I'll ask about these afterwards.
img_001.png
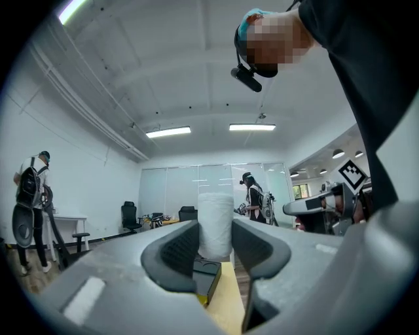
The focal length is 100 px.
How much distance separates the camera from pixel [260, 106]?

2.37 metres

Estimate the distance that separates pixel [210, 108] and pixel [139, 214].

3.98 metres

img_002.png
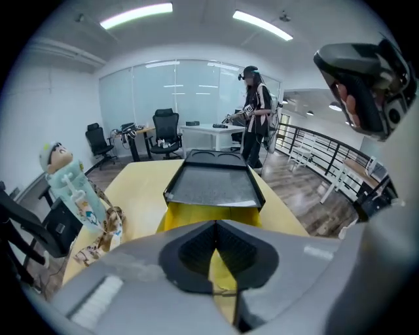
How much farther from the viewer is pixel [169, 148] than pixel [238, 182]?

1.29 metres

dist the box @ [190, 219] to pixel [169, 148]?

1.55 metres

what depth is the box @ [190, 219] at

0.22 metres

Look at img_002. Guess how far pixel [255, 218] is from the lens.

0.19 metres

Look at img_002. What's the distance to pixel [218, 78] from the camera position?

1.85 metres

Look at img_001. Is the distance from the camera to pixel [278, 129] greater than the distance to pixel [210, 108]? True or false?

True

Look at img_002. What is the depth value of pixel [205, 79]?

1.82 metres

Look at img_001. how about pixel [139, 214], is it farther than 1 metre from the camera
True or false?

True

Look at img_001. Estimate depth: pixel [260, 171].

2.98 metres

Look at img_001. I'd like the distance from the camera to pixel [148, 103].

2.10 metres

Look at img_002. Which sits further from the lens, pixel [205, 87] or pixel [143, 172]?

Pixel [205, 87]

